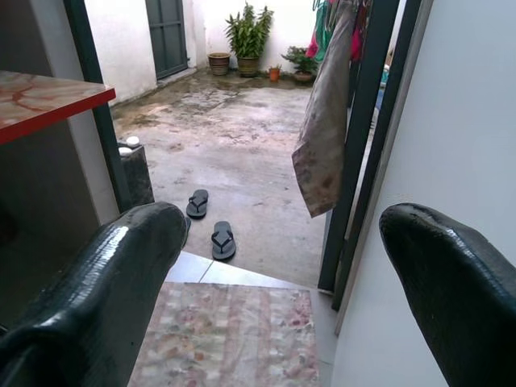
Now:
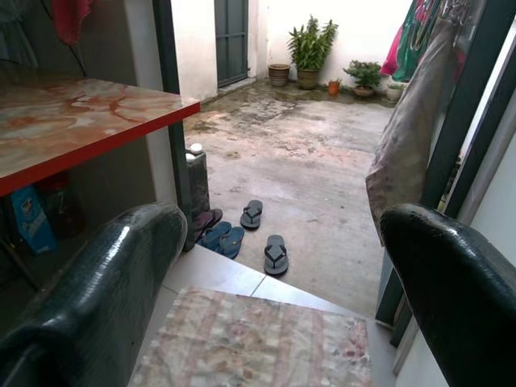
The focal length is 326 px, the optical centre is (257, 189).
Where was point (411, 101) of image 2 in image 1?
[324, 79]
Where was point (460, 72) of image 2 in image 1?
[364, 49]
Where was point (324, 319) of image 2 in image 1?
[271, 295]
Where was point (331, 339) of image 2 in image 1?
[278, 312]
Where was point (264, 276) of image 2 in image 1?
[211, 262]
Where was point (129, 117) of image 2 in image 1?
[33, 106]
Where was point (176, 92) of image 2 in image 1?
[99, 81]
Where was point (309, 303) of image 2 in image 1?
[256, 282]
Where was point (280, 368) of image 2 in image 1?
[230, 345]
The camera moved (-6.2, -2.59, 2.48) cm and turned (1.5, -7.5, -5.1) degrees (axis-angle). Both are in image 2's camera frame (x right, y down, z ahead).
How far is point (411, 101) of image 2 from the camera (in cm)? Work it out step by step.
Match in image 1: (324, 79)
Lens distortion: small
With the camera's turn undone = (324, 79) rotated by (-1.5, 7.5, 5.1) degrees = (379, 93)
Parallax in x = 379 - 411 = -32 px
Pixels from centre = 379 - 257 = 122 px
Depth = (focal length * move right - pixels from centre * move ahead) / parallax = (326 * (-6.2) - 122 * 2.48) / (-32) = (-2021.2 - 302.56) / (-32) = -2323.76 / (-32) = 72.6 cm
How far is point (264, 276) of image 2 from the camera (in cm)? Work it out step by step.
Match in image 1: (211, 262)
Lens distortion: small
With the camera's turn undone = (211, 262) rotated by (-1.5, 7.5, 5.1) degrees = (247, 268)
Parallax in x = 247 - 264 = -17 px
Pixels from centre = 247 - 257 = -10 px
Depth = (focal length * move right - pixels from centre * move ahead) / parallax = (326 * (-6.2) - (-10) * 2.48) / (-17) = (-2021.2 - (-24.8)) / (-17) = -1996.4 / (-17) = 117.4 cm
